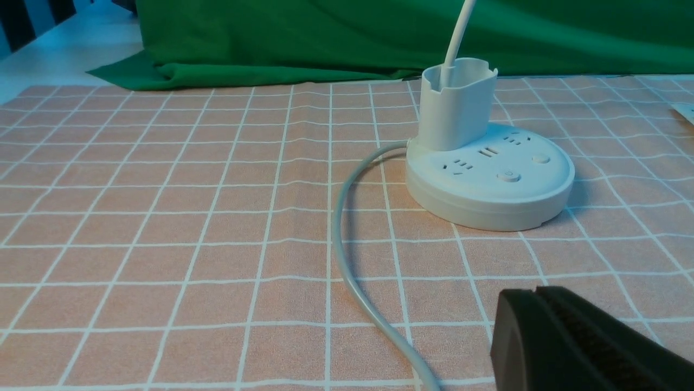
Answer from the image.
1. From the camera, how far is pixel column 596, row 197 (centimetres)?
41.7
2. Pixel column 596, row 197 to pixel column 463, row 283, how far (centimetres)?
16.6
3. Estimate the camera's range to pixel column 56, row 360. Give it in centimetres.
28.7
